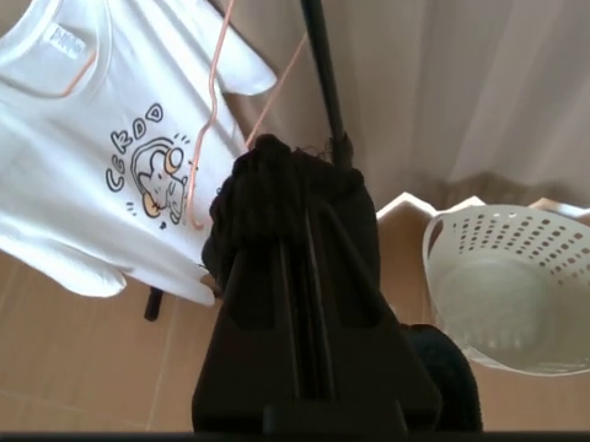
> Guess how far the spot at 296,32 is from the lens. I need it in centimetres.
Looks like 77.1cm.
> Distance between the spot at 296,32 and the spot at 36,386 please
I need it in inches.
60.2in or so.
